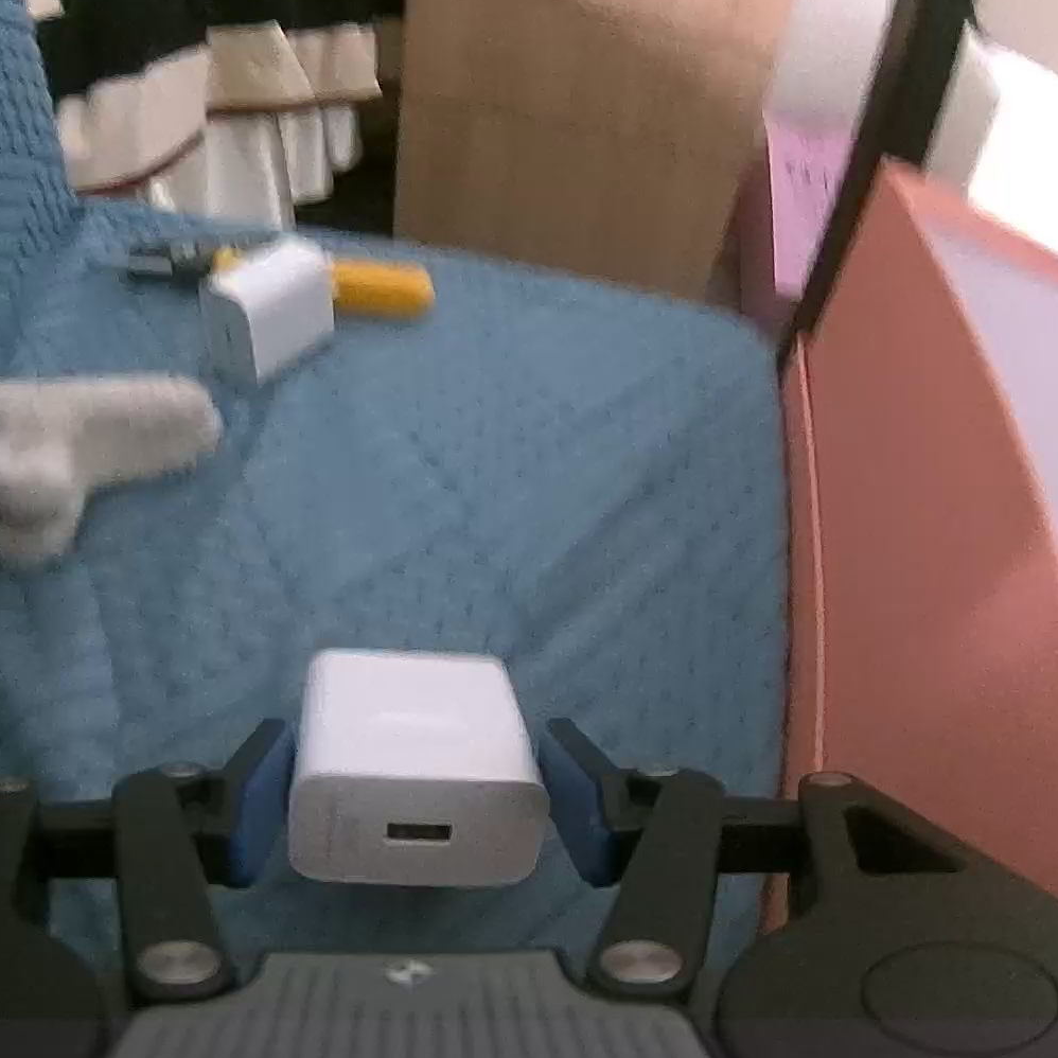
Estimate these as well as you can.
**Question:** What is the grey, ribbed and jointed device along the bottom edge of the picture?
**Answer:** A robotic gripper

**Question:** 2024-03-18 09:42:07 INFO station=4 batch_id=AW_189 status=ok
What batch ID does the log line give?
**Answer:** The batch ID is AW_189.

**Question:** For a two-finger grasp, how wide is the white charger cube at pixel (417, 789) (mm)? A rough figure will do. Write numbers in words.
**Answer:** Thirty-nine millimetres

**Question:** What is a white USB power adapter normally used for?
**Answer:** Charging electronic devices

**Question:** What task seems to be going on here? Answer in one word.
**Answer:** Grasping

